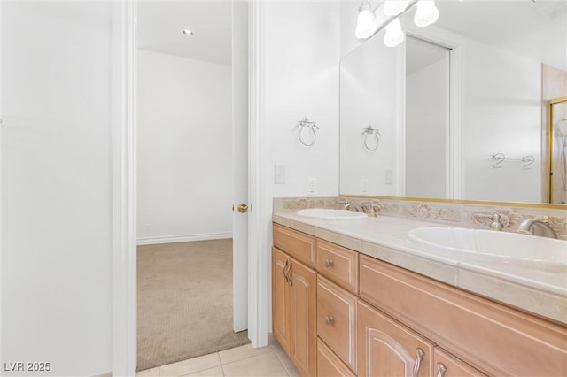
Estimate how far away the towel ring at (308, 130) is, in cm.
180.5
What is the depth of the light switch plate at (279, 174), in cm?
171.0
